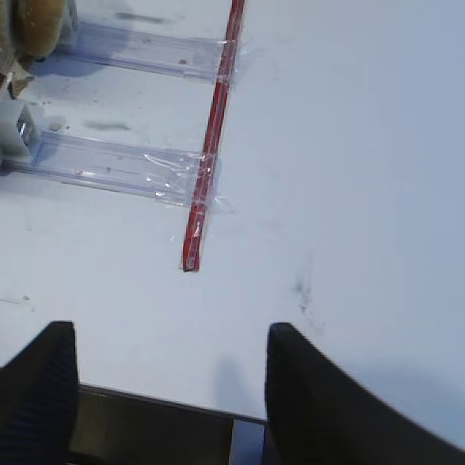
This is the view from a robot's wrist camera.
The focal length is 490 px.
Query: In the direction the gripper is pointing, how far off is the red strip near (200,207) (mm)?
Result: 203 mm
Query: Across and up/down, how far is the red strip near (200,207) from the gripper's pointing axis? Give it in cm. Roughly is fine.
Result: Right: 2 cm, down: 3 cm
